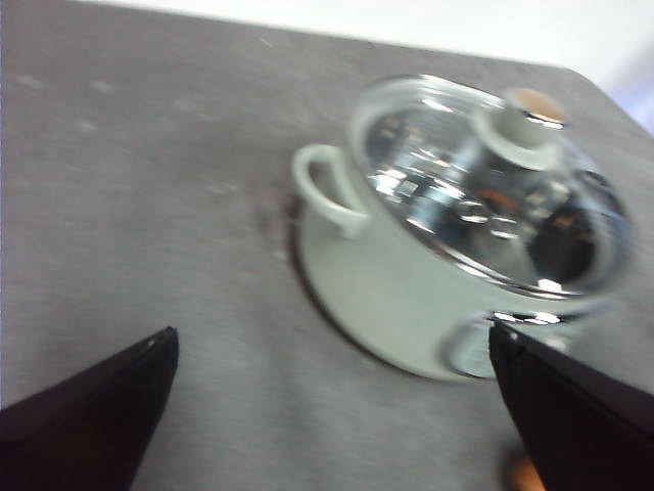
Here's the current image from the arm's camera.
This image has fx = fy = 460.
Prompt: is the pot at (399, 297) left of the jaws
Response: no

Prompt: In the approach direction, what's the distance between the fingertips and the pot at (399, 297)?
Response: about 16.1 cm

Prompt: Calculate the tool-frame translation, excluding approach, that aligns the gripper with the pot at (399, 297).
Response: right: 4.3 cm, down: 6.8 cm

